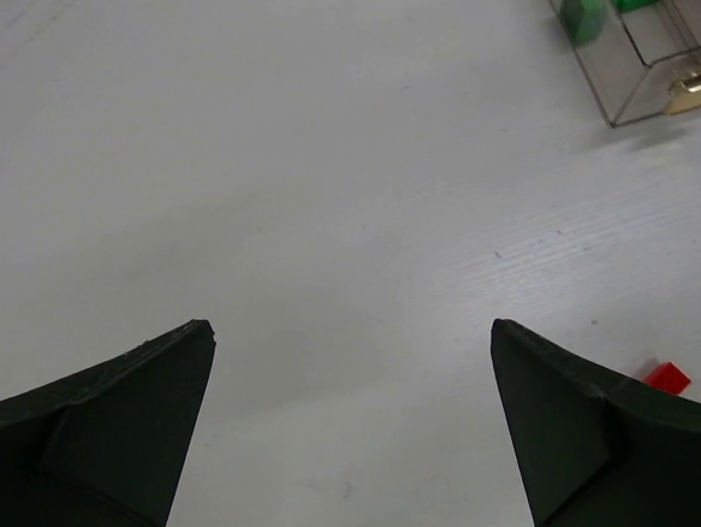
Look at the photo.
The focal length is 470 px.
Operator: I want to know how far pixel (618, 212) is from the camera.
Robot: 30.6 centimetres
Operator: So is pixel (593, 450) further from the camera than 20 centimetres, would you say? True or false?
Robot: False
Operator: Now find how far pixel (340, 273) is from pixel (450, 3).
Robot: 23.8 centimetres
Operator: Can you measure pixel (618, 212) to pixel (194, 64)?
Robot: 34.7 centimetres
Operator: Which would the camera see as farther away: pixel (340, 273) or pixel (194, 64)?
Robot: Pixel (194, 64)
